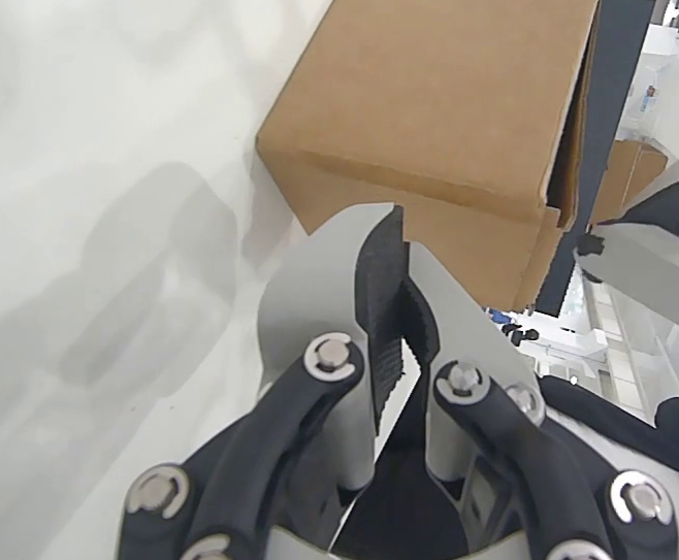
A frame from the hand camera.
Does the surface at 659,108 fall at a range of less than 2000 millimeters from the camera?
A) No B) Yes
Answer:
B
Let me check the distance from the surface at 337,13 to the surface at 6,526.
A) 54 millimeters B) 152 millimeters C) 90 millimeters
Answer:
B
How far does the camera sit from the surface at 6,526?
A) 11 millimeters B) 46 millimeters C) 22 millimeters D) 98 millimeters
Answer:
D
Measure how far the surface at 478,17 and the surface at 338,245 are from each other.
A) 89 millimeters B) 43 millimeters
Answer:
A
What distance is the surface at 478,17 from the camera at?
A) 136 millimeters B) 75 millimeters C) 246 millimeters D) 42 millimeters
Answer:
A
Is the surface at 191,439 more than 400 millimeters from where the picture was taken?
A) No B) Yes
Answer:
A
